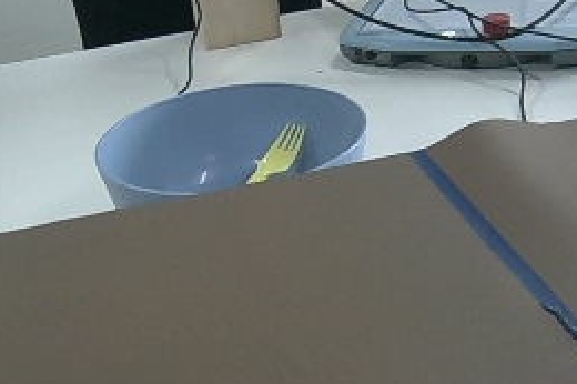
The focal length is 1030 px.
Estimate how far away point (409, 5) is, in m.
1.15
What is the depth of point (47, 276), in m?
0.57
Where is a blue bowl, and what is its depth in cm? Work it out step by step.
Position in the image: (198, 140)
Opposite edges: (96, 165), (361, 107)
Apparent size = √((361 − 96)² + (165 − 107)²) = 271 px
Real size ≈ 19.4 cm
Depth = focal length × real size / apparent size = 1030 × 19.4 / 271 = 73.7 cm
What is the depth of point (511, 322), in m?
0.48
